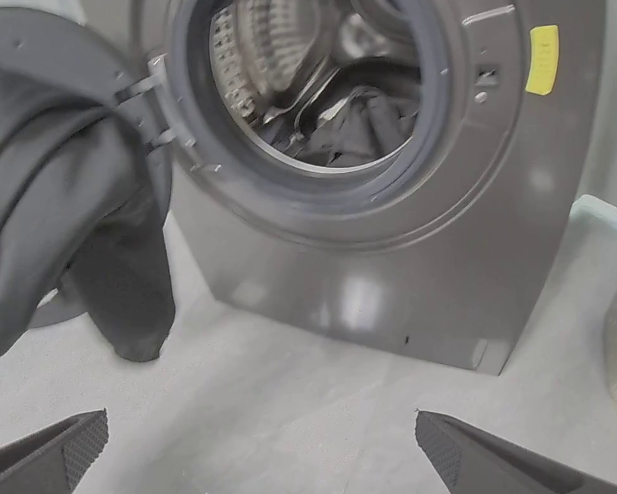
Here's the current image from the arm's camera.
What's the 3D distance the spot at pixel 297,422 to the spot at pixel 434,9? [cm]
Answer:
About 56.9 cm, straight-line.
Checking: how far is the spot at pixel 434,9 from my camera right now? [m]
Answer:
About 0.234 m from the camera.
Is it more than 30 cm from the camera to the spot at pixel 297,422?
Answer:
yes
